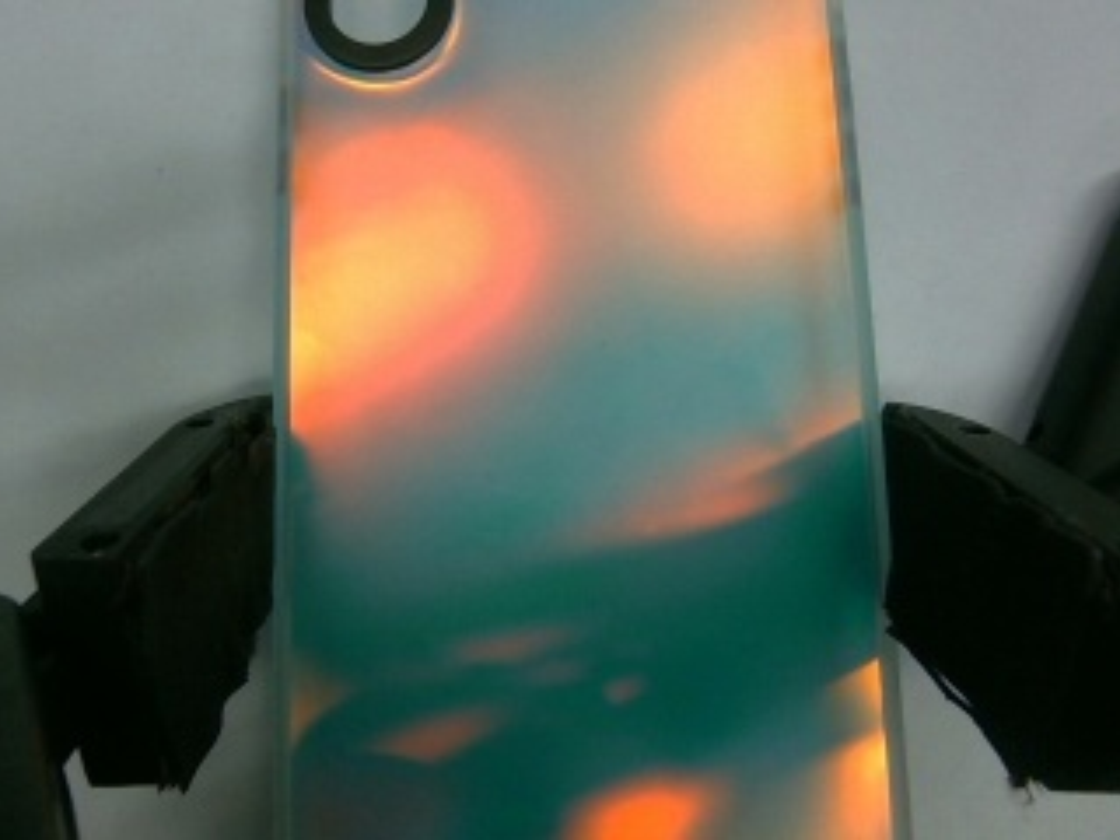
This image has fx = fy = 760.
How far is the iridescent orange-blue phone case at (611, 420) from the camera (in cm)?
8.5
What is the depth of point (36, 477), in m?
0.097
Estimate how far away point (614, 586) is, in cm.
8.2
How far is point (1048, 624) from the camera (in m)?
0.064
